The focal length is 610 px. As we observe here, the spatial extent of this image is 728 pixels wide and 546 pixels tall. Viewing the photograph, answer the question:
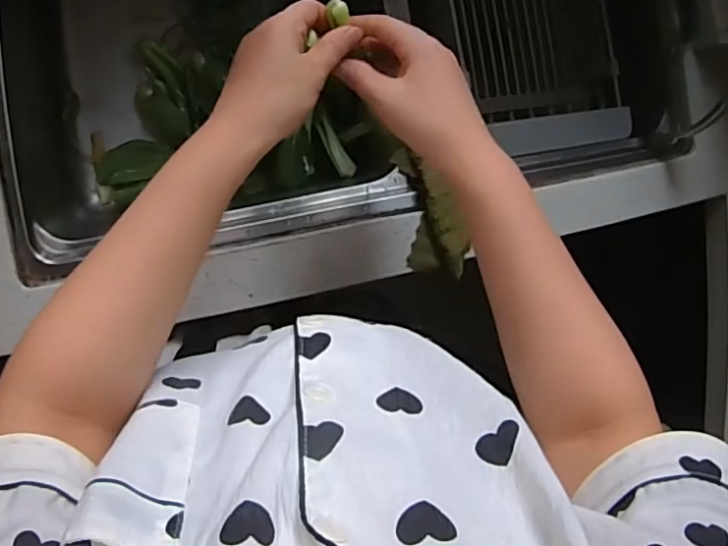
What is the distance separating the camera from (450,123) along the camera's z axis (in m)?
0.366

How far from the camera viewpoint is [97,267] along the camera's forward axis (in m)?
0.309

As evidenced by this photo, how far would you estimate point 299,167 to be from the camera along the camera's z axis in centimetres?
67.3

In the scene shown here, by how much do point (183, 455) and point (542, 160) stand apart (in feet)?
1.665

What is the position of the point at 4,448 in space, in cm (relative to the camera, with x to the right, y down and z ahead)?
(-17.2, 8.8, 24.5)

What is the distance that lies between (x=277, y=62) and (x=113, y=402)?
0.740ft

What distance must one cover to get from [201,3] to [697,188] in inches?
25.61

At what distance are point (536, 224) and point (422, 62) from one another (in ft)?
0.424

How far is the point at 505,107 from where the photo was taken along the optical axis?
0.700 metres

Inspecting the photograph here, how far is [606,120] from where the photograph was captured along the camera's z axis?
65.5cm

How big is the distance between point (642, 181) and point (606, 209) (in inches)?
2.61

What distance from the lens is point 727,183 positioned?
0.673m

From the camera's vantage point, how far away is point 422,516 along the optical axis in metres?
0.233

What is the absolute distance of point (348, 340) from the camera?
36.2 centimetres

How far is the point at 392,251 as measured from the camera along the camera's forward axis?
57.7cm

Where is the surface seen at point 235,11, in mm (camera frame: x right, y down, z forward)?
(-156, -319, 677)

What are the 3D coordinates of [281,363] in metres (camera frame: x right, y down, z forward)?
(-0.047, 0.052, 0.343)
